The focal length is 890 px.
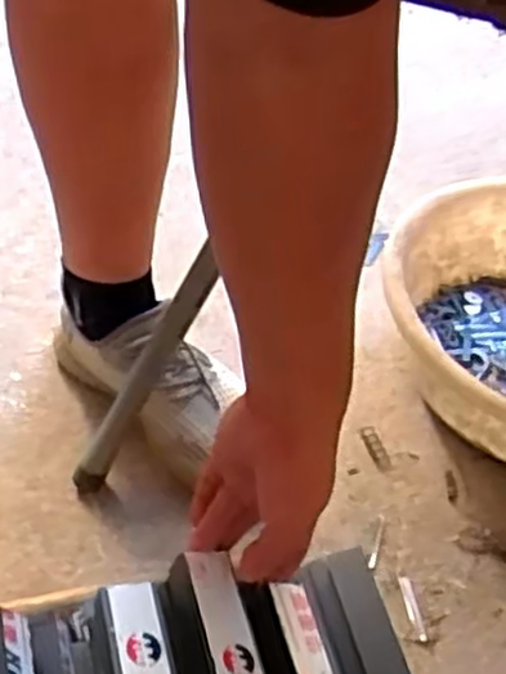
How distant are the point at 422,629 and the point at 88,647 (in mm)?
299

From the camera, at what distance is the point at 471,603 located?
790 millimetres

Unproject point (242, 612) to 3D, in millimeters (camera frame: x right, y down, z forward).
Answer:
(-7, 198, 637)

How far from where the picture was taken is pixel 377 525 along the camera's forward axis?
2.780ft

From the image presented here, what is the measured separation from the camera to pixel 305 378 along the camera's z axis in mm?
547

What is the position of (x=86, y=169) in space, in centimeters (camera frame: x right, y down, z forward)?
(-13.4, -13.5, 72.6)

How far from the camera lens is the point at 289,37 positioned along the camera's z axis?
40.1cm

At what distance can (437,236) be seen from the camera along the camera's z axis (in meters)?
1.006

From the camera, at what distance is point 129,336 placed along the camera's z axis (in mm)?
817

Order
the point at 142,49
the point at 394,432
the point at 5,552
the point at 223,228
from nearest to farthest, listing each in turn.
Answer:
1. the point at 223,228
2. the point at 142,49
3. the point at 5,552
4. the point at 394,432

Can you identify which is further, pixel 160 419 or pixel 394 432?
pixel 394 432

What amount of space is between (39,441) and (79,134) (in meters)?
0.318

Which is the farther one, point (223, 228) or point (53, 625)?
point (53, 625)

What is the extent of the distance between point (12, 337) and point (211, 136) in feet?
1.845

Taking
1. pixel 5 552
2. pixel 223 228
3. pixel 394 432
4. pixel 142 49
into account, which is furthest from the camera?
pixel 394 432

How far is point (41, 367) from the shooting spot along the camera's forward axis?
934 millimetres

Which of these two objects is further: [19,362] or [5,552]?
[19,362]

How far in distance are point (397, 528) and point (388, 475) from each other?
0.199 feet

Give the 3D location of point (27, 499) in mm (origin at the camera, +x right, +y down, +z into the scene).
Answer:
(-207, 150, 823)

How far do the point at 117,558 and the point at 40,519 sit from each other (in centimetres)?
8.0

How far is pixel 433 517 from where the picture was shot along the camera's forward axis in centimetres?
84.8

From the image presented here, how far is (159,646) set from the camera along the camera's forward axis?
0.599 meters

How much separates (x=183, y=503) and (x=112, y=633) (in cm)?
24.2
